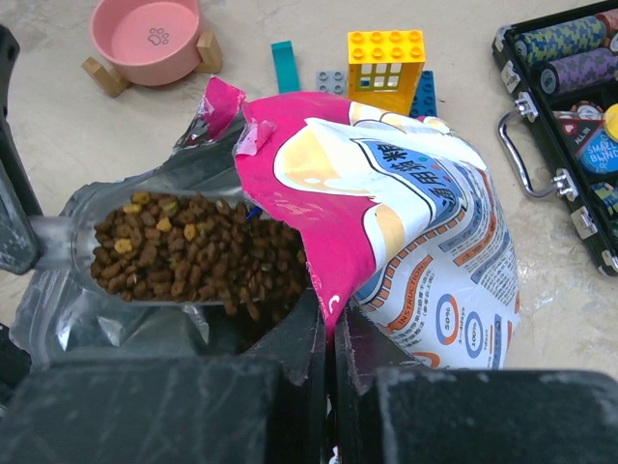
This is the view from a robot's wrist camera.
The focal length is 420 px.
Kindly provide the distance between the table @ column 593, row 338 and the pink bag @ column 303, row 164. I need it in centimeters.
39.2 cm
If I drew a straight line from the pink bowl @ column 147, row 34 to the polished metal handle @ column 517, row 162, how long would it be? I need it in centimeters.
45.4 cm
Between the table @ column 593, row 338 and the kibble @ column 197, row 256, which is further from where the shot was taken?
The table
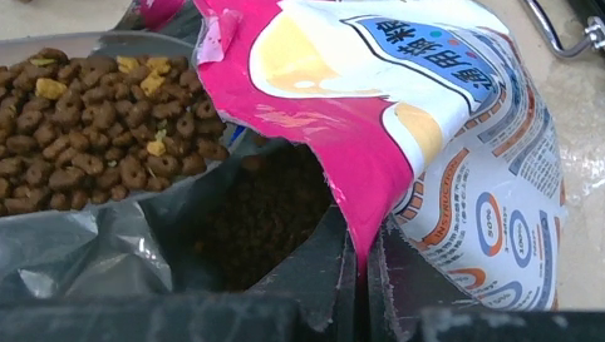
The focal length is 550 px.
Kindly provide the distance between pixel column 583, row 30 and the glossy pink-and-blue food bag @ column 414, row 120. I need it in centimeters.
40.0 cm
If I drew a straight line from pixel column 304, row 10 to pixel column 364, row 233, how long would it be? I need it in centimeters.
7.8 cm
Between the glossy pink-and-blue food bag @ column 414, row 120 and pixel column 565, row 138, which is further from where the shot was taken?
Pixel column 565, row 138
